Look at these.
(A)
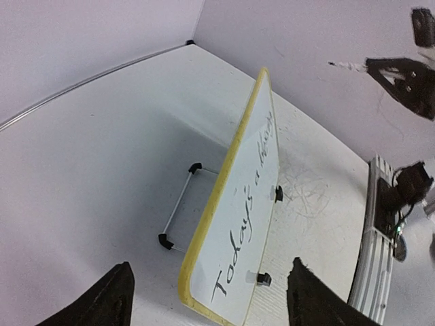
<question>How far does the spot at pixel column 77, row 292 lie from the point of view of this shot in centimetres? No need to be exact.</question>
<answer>roughly 23 cm</answer>
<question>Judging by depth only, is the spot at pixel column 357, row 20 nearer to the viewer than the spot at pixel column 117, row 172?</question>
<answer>no</answer>
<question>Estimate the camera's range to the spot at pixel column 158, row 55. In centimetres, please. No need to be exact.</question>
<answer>roughly 62 cm</answer>
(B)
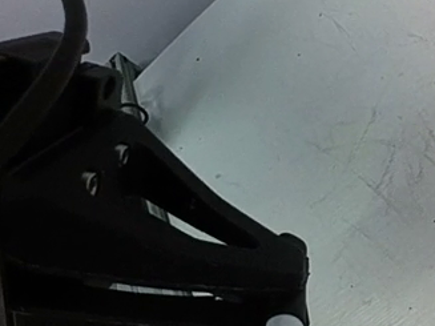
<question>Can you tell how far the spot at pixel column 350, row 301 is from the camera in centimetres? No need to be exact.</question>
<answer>roughly 29 cm</answer>
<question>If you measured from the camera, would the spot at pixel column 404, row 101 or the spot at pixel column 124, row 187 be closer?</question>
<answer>the spot at pixel column 124, row 187</answer>
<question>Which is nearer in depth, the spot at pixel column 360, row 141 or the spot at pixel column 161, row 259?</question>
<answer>the spot at pixel column 161, row 259</answer>
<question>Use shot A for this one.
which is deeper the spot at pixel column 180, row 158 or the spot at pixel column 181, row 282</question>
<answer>the spot at pixel column 180, row 158</answer>
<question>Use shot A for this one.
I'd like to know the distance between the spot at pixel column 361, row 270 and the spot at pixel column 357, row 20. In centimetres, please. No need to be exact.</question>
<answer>roughly 60 cm</answer>
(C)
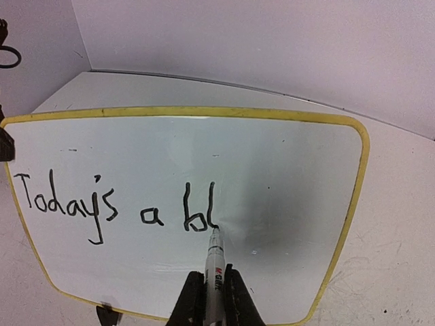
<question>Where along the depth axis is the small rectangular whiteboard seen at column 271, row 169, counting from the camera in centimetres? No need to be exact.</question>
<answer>roughly 14 cm</answer>
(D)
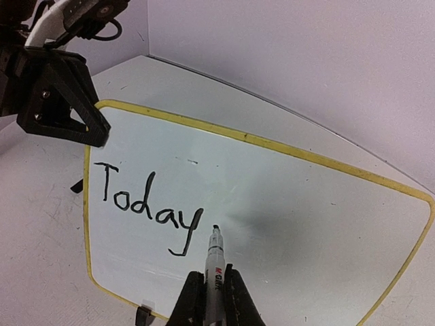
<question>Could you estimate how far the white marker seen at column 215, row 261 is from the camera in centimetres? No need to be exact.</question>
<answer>roughly 11 cm</answer>
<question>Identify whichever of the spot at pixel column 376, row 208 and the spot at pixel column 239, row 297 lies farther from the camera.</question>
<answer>the spot at pixel column 376, row 208</answer>
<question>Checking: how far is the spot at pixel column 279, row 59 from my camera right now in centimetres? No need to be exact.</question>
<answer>roughly 54 cm</answer>
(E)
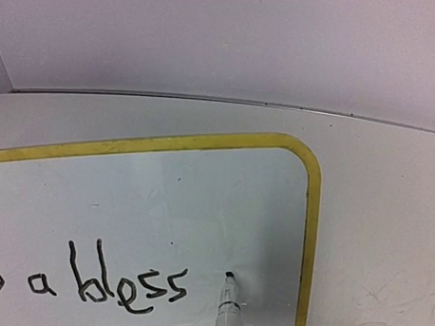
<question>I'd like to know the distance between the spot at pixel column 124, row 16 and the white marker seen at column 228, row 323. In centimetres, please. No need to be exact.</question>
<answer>roughly 59 cm</answer>
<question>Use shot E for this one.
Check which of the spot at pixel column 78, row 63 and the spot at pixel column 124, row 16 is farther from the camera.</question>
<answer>the spot at pixel column 78, row 63</answer>
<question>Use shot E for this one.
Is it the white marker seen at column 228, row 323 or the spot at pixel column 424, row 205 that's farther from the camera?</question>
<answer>the spot at pixel column 424, row 205</answer>
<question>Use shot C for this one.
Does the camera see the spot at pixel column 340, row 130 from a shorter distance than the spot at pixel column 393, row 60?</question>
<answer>yes</answer>
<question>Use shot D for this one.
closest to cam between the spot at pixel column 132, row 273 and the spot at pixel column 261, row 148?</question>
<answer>the spot at pixel column 261, row 148</answer>
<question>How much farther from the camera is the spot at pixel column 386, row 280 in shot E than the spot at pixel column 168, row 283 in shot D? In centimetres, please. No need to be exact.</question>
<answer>9 cm</answer>
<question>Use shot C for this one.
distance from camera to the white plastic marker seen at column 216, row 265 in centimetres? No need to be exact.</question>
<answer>roughly 10 cm</answer>
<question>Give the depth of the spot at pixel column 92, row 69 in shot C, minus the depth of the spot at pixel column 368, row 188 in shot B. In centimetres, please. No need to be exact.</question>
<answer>46 cm</answer>
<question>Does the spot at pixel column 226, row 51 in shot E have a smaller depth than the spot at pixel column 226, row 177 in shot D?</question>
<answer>no</answer>
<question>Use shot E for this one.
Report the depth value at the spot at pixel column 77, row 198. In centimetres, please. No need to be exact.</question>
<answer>roughly 14 cm</answer>
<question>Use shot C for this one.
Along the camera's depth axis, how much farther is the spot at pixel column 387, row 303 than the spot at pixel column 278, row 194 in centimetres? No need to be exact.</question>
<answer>roughly 6 cm</answer>
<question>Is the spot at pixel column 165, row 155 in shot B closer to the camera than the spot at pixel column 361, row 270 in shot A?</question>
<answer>yes</answer>
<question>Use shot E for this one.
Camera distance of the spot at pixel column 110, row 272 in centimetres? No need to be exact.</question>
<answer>roughly 15 cm</answer>
